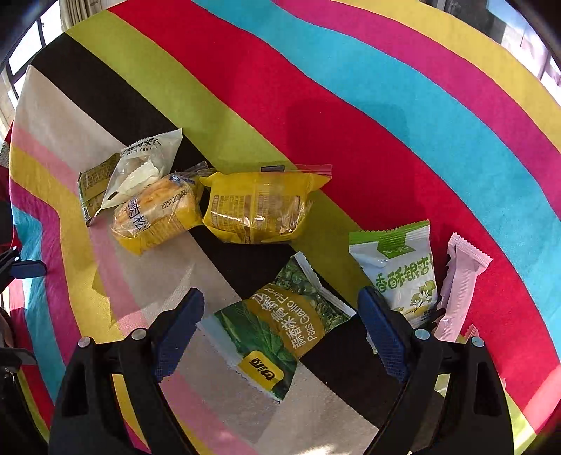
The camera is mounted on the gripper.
Is the surface at [223, 211] nearer to the camera than the surface at [279, 88], or the other way round?

The surface at [223, 211].

closest to cam between the surface at [362, 411] and the surface at [123, 196]?

The surface at [362, 411].

how far apart the surface at [223, 211] and the surface at [264, 204]
A rough figure will do. Spell it out.

Two centimetres.

